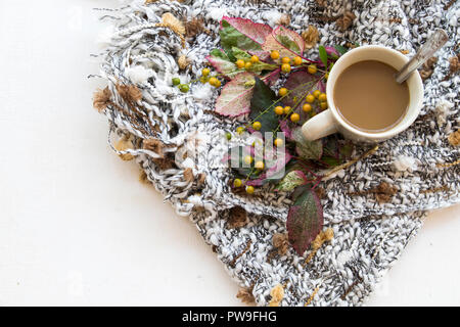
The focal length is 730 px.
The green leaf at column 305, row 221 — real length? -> Approx. 6.0 centimetres
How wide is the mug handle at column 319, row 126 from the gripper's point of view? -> Approx. 1.9 centimetres
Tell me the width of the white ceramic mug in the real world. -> Approx. 8.1 centimetres
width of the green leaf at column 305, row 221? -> Approx. 3.3 centimetres
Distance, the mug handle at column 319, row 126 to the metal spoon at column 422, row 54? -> Approx. 10.6 centimetres
